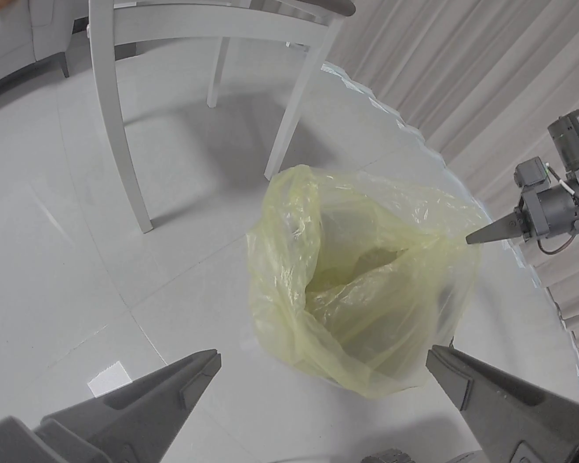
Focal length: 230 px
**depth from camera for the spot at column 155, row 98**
In this image, the depth of the spot at column 155, row 98 is roughly 66.5 cm.

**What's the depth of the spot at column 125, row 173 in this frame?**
Measured from the camera, the spot at column 125, row 173 is 31.3 cm away.

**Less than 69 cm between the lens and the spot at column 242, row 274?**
yes

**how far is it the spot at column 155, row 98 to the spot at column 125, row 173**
A string stretched from the spot at column 155, row 98 to the spot at column 125, row 173 would measure 54.3 cm.

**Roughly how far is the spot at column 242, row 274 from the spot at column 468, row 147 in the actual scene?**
The estimated distance from the spot at column 468, row 147 to the spot at column 242, row 274 is 129.4 cm.

